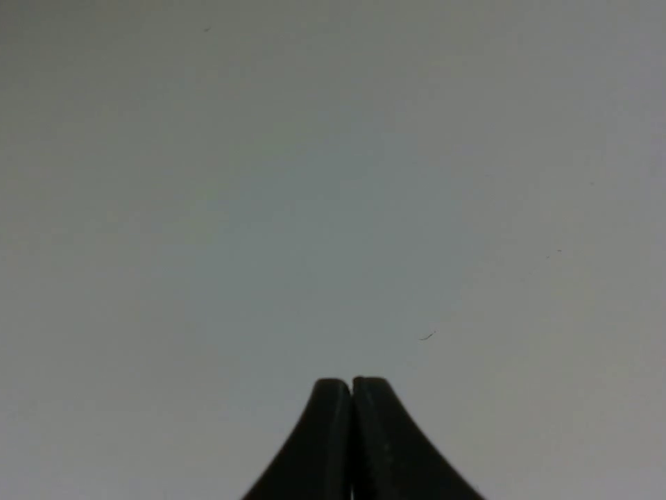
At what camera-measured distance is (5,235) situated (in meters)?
0.346

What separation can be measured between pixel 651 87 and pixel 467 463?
0.207m

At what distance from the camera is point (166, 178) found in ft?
1.118

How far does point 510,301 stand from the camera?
12.07 inches

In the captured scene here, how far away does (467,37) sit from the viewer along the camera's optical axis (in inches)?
13.20

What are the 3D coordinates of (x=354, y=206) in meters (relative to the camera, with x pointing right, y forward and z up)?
(0.011, 0.324, 0.022)

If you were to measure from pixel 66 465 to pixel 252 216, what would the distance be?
15.8cm

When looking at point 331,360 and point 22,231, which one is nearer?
point 331,360

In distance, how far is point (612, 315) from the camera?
30.0 cm

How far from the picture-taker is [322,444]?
0.291ft

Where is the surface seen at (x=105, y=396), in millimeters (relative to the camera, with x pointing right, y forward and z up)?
(-117, 322, -75)

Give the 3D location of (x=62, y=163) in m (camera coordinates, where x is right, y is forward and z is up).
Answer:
(-0.150, 0.350, 0.048)

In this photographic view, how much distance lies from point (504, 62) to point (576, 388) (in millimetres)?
168

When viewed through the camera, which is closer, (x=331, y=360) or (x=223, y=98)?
(x=331, y=360)

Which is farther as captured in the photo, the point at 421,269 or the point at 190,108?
the point at 190,108

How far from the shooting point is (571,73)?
32.5 cm

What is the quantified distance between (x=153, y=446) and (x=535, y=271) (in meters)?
0.208

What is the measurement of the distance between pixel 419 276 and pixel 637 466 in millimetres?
131

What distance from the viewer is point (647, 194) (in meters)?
0.309

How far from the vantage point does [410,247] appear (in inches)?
12.48

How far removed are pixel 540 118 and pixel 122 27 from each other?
0.778 feet
